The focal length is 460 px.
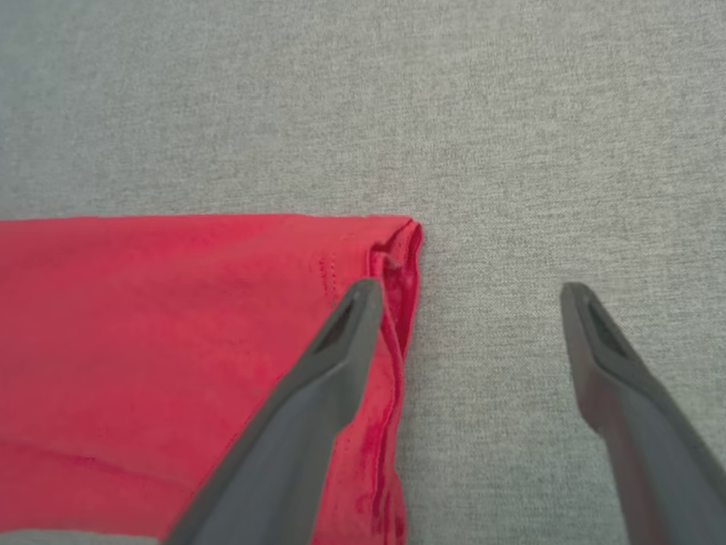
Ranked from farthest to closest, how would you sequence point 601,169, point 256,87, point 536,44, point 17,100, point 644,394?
point 17,100 > point 256,87 > point 536,44 > point 601,169 > point 644,394

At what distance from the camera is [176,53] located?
0.237 meters

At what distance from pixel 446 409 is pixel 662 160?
11.6 cm

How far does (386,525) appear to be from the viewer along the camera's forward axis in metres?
0.145

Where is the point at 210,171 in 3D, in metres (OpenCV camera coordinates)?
(-0.064, -0.044, 0.209)

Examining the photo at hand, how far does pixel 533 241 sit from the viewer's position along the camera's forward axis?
153 mm

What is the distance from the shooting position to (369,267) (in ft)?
0.502

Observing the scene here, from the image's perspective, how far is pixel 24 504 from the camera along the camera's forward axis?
0.654 feet

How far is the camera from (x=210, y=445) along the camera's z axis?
0.561 feet

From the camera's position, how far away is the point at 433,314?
16.1 centimetres

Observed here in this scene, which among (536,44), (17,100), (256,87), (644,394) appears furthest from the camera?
(17,100)

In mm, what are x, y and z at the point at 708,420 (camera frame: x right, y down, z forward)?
(106, 47, 124)

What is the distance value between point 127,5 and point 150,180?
0.391 feet

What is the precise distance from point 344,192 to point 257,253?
0.132 feet

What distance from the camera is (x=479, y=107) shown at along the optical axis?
17.2cm

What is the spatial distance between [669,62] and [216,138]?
0.626ft

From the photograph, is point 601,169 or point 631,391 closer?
point 631,391

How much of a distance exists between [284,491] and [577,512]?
111 mm

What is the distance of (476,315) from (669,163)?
0.287ft

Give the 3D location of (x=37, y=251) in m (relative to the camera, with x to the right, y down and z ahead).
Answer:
(-0.136, -0.009, 0.217)

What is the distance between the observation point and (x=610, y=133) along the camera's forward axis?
0.151m

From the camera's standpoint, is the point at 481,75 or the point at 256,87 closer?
the point at 481,75
